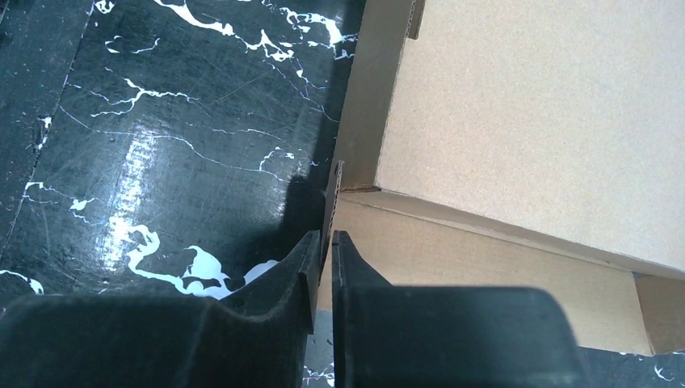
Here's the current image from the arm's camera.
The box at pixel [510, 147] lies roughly 3.5 inches from the fingertips.
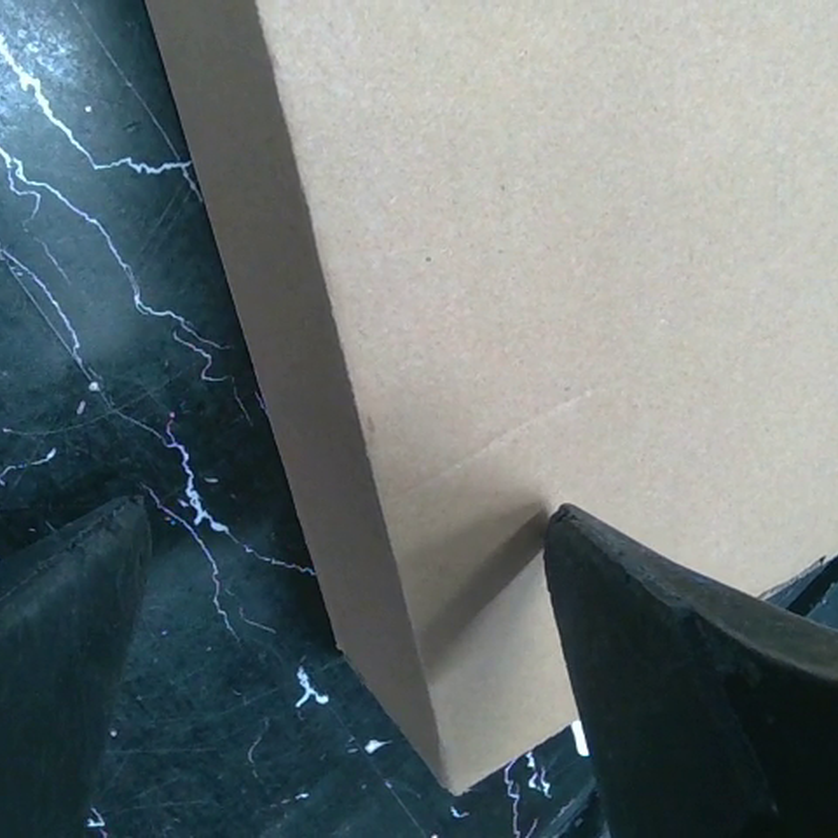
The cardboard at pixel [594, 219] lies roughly 2.9 inches from the fingertips.
